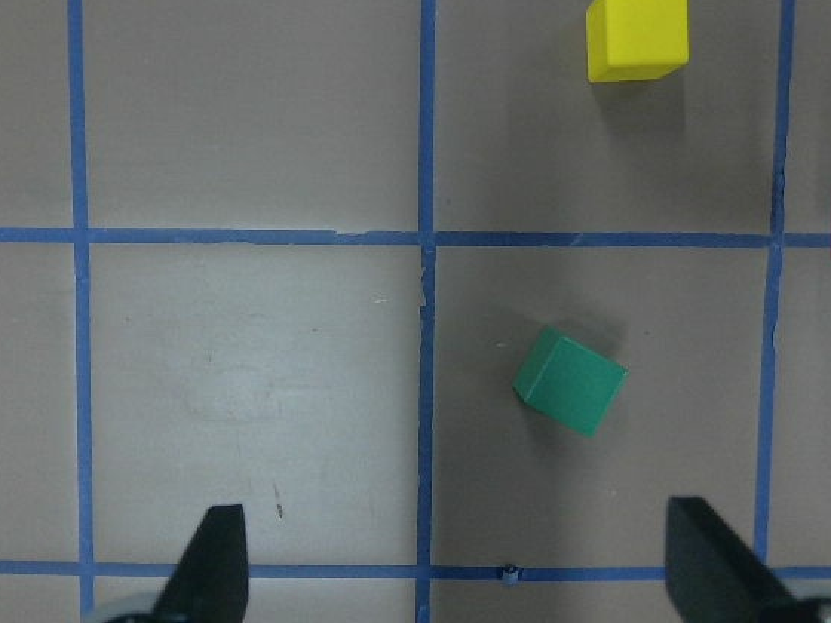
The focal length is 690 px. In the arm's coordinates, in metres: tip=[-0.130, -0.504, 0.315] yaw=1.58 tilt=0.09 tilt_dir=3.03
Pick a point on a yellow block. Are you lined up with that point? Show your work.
Yellow block: at (635, 21)
Going straight down, the gripper lands at: (414, 343)
Offset right in the image: about 0.137 m
Offset up in the image: about 0.200 m
Image right, in the arm's axes = (cos(yaw), sin(yaw)) = (cos(1.58), sin(1.58)) = (-0.009, 1.000)
Image up, in the arm's axes = (-sin(yaw), cos(yaw)) = (-1.000, -0.009)
Move = offset right * image right + offset up * image up = 0.137 * (-0.009, 1.000) + 0.200 * (-1.000, -0.009) = (-0.201, 0.135) m
Target = tip + move = (-0.130, -0.504) + (-0.201, 0.135) = (-0.331, -0.369) m
Distance to move = sqrt((-0.201)^2 + 0.135^2) = 0.242 m
Lined up (within 0.02 m)? 0.242 >= 0.02, so no
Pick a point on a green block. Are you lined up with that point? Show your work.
Green block: at (566, 381)
Going straight down, the gripper lands at: (414, 343)
Offset right in the image: about 0.093 m
Offset up in the image: about -0.020 m
Image right, in the arm's axes = (cos(yaw), sin(yaw)) = (cos(1.58), sin(1.58)) = (-0.009, 1.000)
Image up, in the arm's axes = (-sin(yaw), cos(yaw)) = (-1.000, -0.009)
Move = offset right * image right + offset up * image up = 0.093 * (-0.009, 1.000) + (-0.020) * (-1.000, -0.009) = (0.019, 0.093) m
Target = tip + move = (-0.130, -0.504) + (0.019, 0.093) = (-0.111, -0.411) m
Distance to move = sqrt(0.019^2 + 0.093^2) = 0.095 m
Lined up (within 0.02 m)? 0.095 >= 0.02, so no
